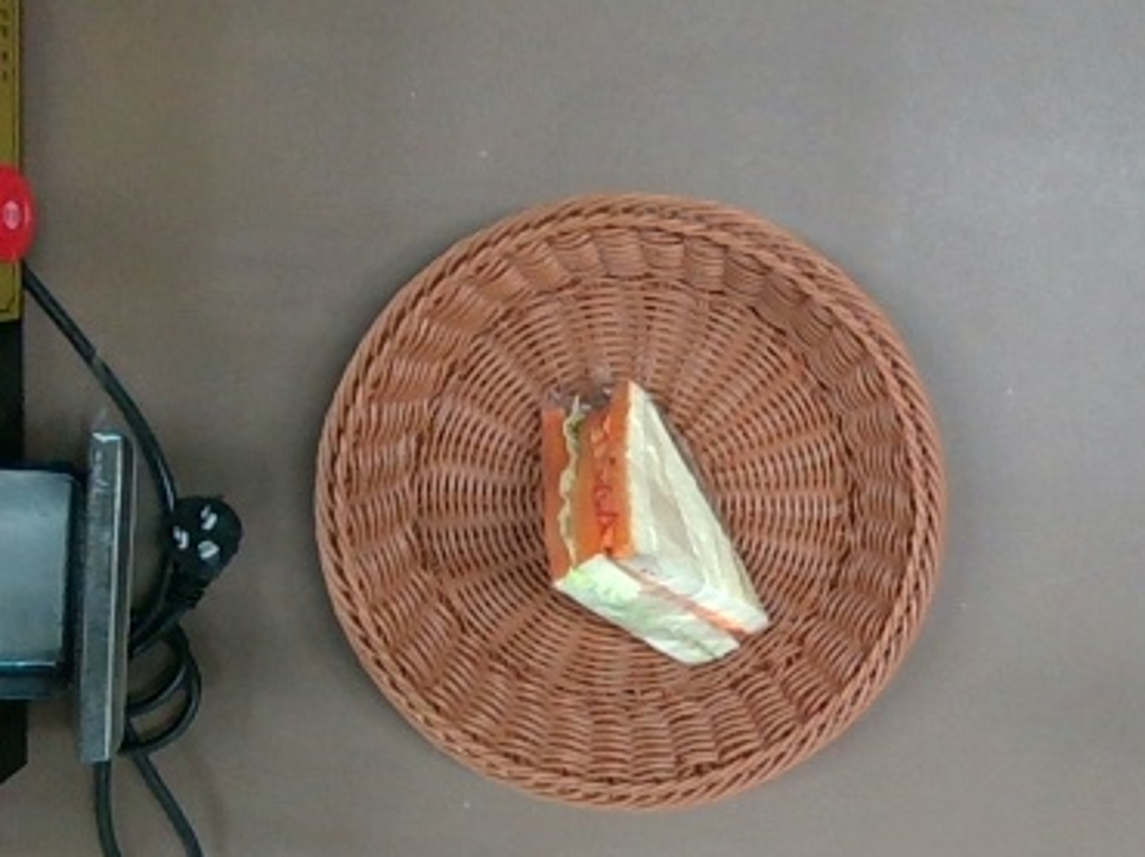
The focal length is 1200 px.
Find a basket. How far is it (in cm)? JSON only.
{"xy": [447, 369], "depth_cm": 57.8}
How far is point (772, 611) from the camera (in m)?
0.61
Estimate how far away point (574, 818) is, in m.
0.65
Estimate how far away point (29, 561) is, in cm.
53.3
